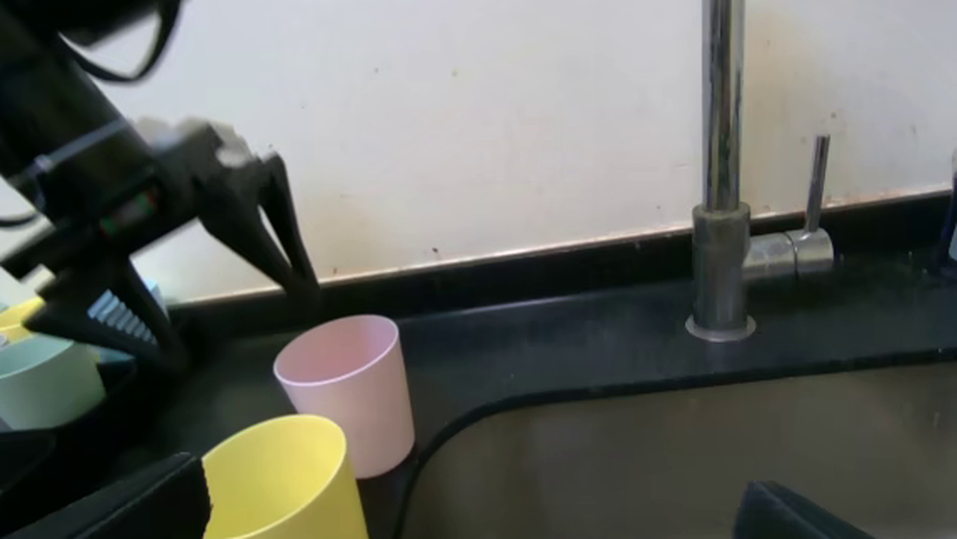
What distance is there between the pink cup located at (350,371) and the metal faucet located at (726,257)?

Approximately 26.9 cm

